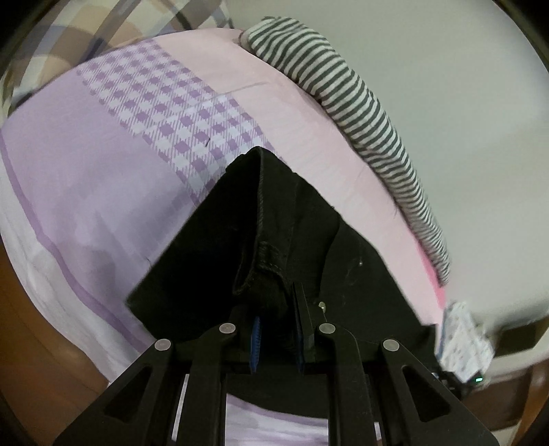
What is the depth value of the surface at [413, 237]? Answer in centimetres. Answer in a sentence.
Answer:
The surface at [413, 237] sits about 53.4 cm away.
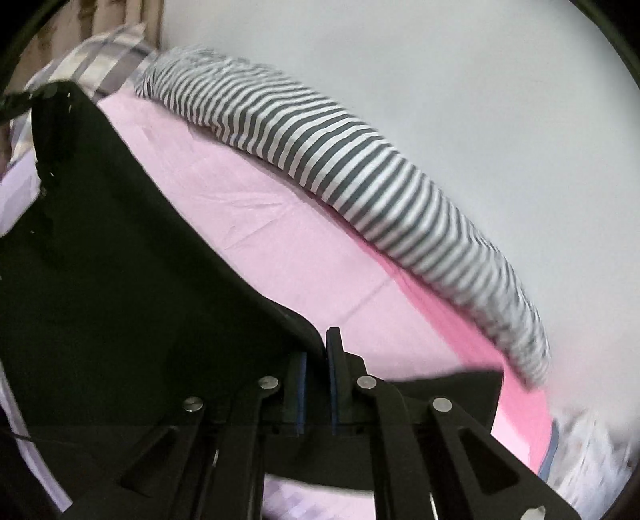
What is the depth value of the pants seen at [140, 280]? Answer in centimetres. Answer in a sentence.
Answer:
The pants seen at [140, 280] sits about 14.7 cm away.
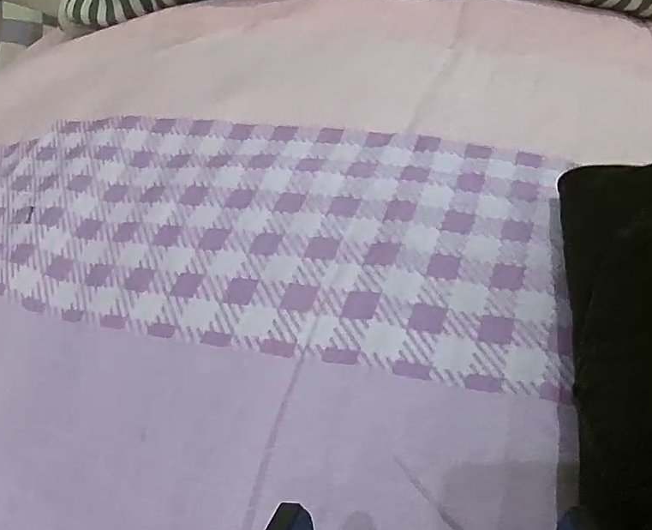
What is the depth value of the surface at [318, 89]? Answer in centimetres. Answer in a sentence.
Answer:
The surface at [318, 89] sits about 30.2 cm away.
